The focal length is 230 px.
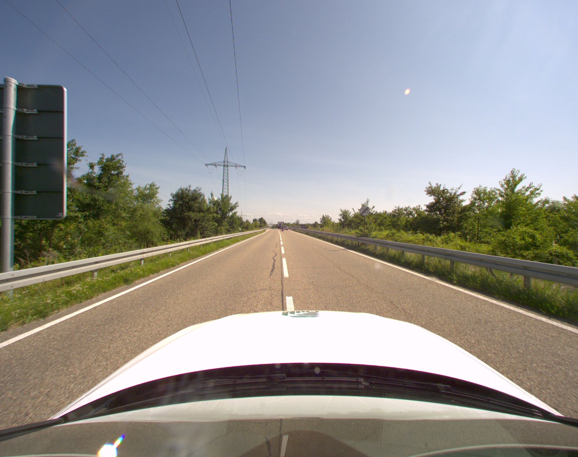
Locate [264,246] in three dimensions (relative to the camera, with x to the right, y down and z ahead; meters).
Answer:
(-1.82, 1.33, 17.06)

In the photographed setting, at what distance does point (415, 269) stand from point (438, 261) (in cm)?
79

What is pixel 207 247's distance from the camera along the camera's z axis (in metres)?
13.7

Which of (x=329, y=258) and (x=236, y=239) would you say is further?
(x=236, y=239)

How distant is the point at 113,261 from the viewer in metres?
6.61

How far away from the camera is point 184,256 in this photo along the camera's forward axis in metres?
10.3

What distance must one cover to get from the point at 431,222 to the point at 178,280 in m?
17.5

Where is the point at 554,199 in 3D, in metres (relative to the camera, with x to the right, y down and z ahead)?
(18.99, -2.01, 15.61)

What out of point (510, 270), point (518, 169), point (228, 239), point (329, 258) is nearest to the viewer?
point (510, 270)

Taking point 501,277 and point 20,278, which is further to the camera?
point 501,277

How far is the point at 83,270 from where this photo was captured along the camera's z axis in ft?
18.5

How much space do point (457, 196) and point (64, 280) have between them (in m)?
21.4

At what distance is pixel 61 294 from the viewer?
453 centimetres

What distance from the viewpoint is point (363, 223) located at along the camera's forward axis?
3081 centimetres

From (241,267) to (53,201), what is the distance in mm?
5255

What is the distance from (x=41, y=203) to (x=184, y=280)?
386 cm

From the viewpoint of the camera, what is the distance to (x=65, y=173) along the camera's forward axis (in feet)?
19.3

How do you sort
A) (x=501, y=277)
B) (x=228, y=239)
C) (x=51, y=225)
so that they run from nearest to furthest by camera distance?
(x=501, y=277) < (x=51, y=225) < (x=228, y=239)

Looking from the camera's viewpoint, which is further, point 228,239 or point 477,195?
point 228,239

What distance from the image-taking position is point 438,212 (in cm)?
1745

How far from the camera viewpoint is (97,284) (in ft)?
17.8

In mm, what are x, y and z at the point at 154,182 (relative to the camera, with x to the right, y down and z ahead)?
(-19426, -6552, 33693)

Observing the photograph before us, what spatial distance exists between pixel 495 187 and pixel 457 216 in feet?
11.6
